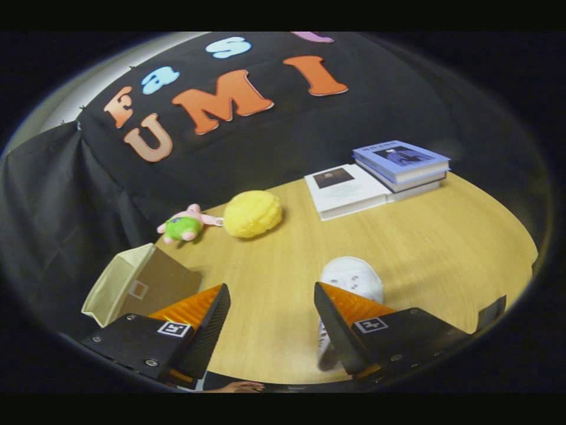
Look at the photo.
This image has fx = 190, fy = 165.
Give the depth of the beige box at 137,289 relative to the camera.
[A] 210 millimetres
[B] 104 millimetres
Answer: [A] 210 millimetres
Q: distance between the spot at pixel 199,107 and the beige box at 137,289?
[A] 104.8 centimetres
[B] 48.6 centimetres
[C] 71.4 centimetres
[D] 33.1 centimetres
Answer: [C] 71.4 centimetres
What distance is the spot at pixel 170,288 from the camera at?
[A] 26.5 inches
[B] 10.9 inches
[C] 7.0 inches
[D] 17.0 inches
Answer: [B] 10.9 inches
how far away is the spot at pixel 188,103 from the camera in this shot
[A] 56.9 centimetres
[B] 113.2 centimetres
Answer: [A] 56.9 centimetres
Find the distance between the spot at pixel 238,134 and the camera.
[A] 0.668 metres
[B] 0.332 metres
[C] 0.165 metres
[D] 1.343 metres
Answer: [A] 0.668 metres
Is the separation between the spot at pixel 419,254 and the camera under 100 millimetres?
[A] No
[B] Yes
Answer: [A] No
